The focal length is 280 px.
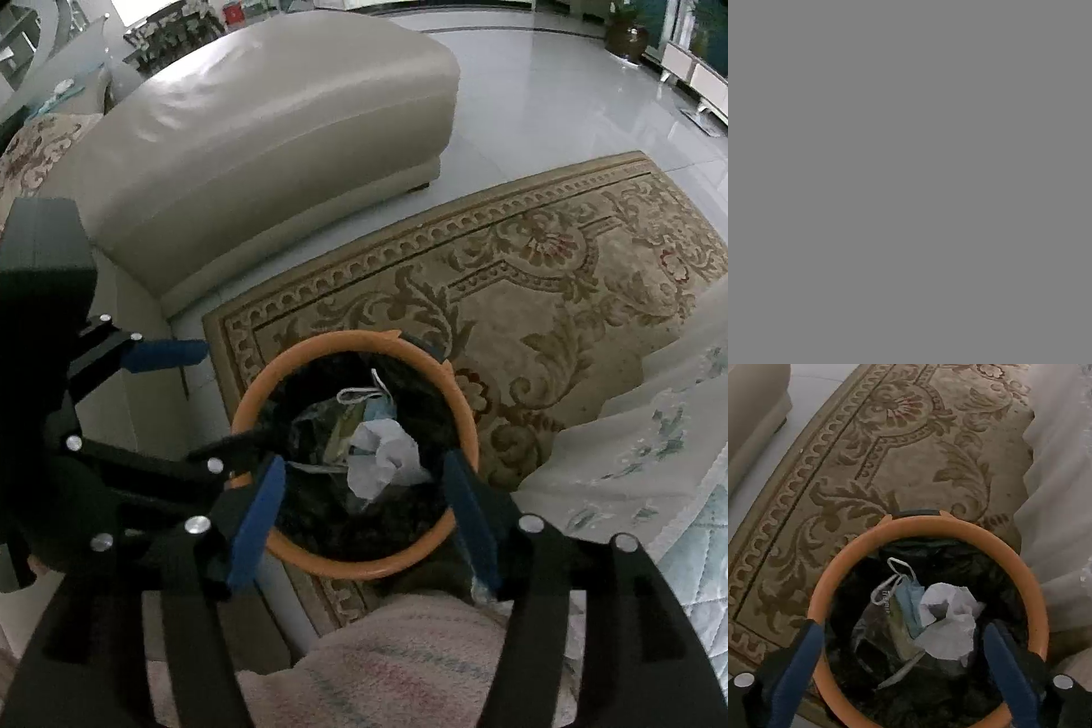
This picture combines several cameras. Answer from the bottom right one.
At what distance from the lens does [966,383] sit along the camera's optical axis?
2.545 feet

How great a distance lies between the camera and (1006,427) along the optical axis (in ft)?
2.339

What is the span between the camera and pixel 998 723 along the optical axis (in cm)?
23.6

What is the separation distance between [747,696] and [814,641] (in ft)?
0.131

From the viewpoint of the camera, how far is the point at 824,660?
0.257 metres

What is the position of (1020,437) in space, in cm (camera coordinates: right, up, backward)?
(30.7, 30.2, -70.4)

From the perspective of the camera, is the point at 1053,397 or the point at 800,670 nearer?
the point at 800,670

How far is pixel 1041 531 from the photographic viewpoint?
42.0 cm

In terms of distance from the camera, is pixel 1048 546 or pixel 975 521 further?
pixel 975 521

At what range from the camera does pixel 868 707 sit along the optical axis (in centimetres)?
26.1

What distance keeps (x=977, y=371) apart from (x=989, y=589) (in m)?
0.818

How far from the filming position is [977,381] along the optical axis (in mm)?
786

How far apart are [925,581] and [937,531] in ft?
0.206

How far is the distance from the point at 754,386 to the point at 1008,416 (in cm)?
66.7

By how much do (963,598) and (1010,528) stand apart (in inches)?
13.88

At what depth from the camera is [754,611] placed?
49.4 cm

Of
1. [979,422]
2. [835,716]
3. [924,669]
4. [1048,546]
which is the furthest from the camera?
[979,422]

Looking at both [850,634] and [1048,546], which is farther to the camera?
[1048,546]

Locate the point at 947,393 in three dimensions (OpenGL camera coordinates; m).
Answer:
(0.116, 0.452, -0.747)

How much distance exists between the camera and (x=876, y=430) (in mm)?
672

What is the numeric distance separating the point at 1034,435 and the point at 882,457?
13.90 inches

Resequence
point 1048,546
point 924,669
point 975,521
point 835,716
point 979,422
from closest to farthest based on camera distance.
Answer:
point 835,716 < point 924,669 < point 1048,546 < point 975,521 < point 979,422

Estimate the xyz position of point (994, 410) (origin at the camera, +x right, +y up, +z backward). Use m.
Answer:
(0.251, 0.398, -0.736)
